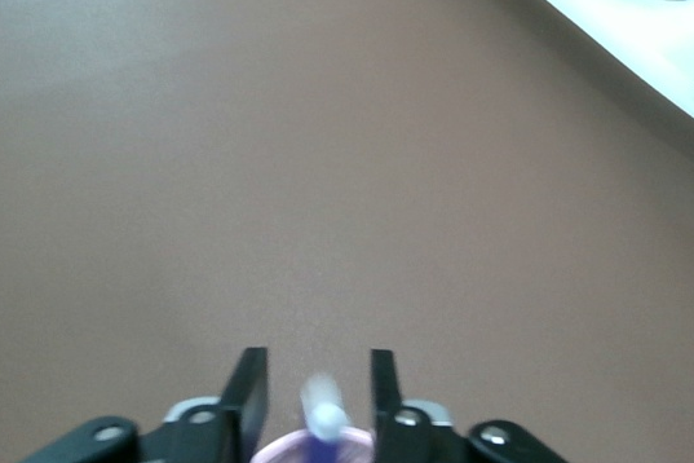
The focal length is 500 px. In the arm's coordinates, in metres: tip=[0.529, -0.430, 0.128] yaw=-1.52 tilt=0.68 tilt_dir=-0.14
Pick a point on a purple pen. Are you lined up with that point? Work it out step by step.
Purple pen: at (323, 445)
Spot straight below the gripper: (296, 433)
Gap right in the image ≈ 0.004 m
Gap up in the image ≈ -0.018 m
Image right, in the arm's axes = (cos(yaw), sin(yaw)) = (cos(-1.52), sin(-1.52)) = (0.051, -0.999)
Image up, in the arm's axes = (-sin(yaw), cos(yaw)) = (0.999, 0.051)
Move = gap right × image right + gap up × image up = 0.004 × (0.051, -0.999) + (-0.018) × (0.999, 0.051) = (-0.018, -0.005) m
New position = tip + move = (0.529, -0.430) + (-0.018, -0.005) = (0.511, -0.435) m
Distance to move = √((-0.018)² + (-0.005)²) = 0.019 m
Lined up (within 0.02 m)? 0.019 < 0.02, so yes
